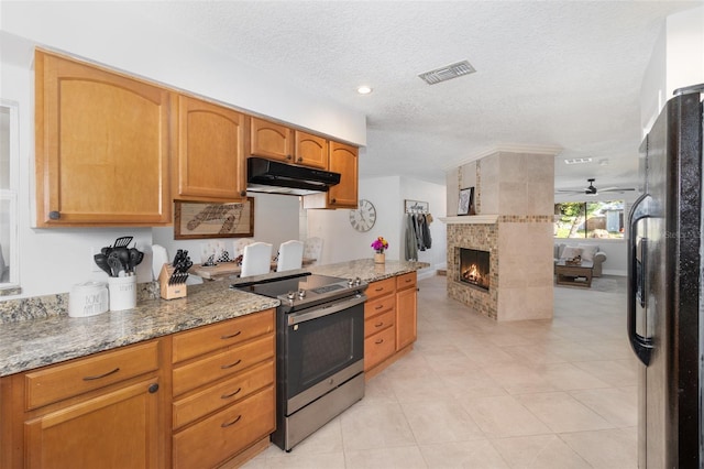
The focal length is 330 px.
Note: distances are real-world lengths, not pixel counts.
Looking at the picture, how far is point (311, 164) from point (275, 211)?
2901mm

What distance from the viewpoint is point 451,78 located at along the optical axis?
236cm

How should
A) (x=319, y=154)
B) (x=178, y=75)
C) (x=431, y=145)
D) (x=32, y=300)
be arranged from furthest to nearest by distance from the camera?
(x=431, y=145), (x=319, y=154), (x=178, y=75), (x=32, y=300)

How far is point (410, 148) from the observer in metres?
4.47

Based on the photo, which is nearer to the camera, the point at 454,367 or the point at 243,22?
the point at 243,22

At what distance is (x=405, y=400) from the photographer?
2.45m

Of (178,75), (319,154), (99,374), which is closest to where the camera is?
(99,374)

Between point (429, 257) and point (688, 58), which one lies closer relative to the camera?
point (688, 58)

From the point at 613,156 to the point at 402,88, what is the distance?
4.30m

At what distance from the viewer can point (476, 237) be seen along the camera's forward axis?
16.0 feet

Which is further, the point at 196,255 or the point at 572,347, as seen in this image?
the point at 196,255

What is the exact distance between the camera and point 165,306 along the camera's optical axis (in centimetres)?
174

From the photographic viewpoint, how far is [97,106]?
5.12 feet

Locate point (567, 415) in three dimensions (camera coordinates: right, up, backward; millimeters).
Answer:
(1465, -1232, -2232)

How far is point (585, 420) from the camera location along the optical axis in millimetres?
2184

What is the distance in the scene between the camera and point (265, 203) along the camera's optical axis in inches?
207

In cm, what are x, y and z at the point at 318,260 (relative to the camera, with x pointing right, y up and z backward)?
(-61, -47, -593)

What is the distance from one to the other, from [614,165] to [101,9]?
273 inches

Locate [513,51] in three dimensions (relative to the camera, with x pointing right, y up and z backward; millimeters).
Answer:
(969, 1102, -1972)

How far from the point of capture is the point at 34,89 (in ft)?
4.68

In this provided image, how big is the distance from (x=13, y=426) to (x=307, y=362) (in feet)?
4.18

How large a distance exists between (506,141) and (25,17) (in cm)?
432

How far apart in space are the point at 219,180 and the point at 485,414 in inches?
93.0
